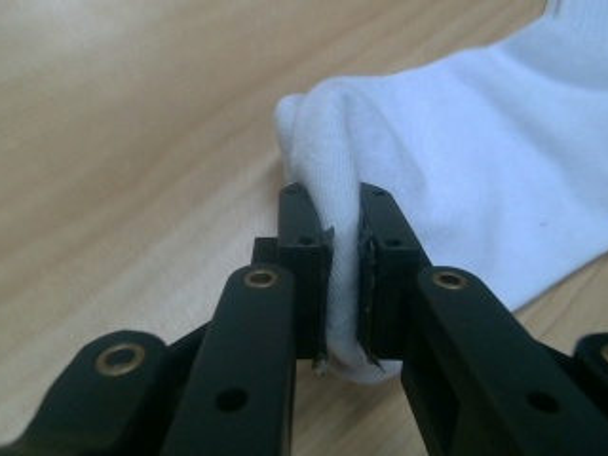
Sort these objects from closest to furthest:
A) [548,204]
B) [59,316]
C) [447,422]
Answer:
1. [447,422]
2. [59,316]
3. [548,204]

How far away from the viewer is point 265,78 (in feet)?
0.499

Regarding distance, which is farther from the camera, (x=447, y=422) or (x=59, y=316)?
(x=59, y=316)

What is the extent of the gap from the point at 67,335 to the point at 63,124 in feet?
0.228

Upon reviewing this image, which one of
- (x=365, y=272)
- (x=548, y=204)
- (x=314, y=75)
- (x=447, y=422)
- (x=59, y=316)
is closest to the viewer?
(x=447, y=422)

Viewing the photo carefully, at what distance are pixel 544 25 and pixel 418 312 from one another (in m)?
0.164

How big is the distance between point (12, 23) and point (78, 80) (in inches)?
1.46

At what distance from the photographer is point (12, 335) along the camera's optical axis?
0.109 meters

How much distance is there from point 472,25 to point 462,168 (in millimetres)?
86

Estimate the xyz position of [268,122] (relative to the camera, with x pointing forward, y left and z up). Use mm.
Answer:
(145, 12, 37)

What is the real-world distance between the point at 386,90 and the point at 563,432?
11.4cm

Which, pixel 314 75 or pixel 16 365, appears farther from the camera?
pixel 314 75

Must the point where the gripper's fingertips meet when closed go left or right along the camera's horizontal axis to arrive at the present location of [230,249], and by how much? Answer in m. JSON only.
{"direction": "left", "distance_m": 0.032}

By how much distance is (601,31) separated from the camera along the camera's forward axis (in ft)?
0.569

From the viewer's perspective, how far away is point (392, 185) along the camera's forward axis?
0.383 feet

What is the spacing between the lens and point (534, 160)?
5.56 inches

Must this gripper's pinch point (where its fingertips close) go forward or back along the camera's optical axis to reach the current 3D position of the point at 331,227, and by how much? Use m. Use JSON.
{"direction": "back", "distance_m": 0.018}

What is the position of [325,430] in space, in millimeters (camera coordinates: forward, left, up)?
(108, -6, -53)

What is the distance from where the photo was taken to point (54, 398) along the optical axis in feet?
0.177

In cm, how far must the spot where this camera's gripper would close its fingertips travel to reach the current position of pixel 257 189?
3.7

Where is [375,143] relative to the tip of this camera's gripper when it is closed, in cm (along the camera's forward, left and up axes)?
(0.6, -1.0, 2.6)

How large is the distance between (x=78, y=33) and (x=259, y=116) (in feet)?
0.247

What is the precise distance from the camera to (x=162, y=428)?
0.197ft

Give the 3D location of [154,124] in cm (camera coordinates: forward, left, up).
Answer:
(13.9, 5.0, 3.5)

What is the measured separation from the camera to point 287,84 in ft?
0.500

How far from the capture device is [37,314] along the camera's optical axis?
111 mm
